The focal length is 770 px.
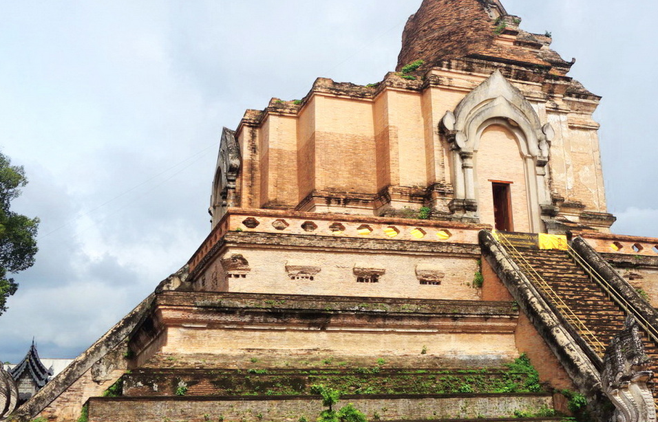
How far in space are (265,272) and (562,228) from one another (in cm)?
1010

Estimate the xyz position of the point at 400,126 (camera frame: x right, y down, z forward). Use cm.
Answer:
(217, -257, 2329)

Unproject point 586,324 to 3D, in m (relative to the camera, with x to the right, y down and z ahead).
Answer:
(5.50, 2.42, 16.47)

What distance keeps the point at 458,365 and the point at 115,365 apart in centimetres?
740

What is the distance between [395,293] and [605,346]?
5.00 m

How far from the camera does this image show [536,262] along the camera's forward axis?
1926cm

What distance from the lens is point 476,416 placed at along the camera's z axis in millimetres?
13590

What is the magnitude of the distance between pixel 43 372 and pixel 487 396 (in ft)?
92.4

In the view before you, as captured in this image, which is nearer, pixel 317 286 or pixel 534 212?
pixel 317 286

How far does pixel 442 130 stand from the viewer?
22999 millimetres

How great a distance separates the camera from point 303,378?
45.8 feet

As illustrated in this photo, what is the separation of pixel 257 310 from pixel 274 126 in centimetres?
1109

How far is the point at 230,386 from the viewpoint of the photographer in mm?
13403

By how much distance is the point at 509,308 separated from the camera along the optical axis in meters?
16.6

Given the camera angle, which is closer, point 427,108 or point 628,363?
point 628,363

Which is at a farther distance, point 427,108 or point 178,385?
point 427,108

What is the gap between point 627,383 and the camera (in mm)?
12917

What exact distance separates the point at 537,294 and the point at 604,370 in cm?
343

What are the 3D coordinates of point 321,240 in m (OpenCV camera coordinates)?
(-0.17, 0.68, 18.04)

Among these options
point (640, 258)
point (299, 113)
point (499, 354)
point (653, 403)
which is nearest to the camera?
point (653, 403)

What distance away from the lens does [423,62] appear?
26.4 m

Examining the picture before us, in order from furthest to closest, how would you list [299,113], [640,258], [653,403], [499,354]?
[299,113], [640,258], [499,354], [653,403]

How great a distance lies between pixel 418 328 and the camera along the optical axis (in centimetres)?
1587
